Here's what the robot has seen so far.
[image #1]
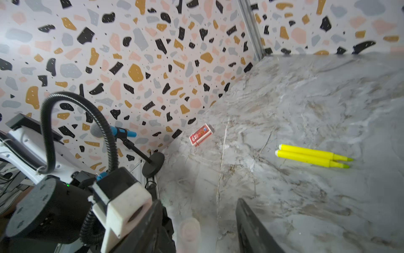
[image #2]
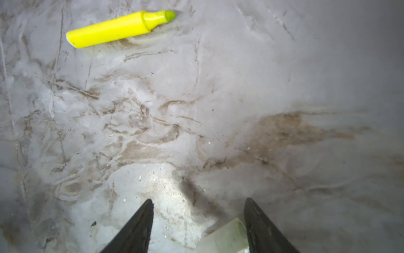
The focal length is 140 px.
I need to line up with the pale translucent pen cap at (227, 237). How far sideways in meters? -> Around 0.021 m right.
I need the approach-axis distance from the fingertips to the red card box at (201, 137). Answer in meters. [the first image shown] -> 0.396 m in the pointing direction.
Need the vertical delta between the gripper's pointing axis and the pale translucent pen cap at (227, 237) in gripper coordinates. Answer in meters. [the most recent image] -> Approximately 0.025 m down.
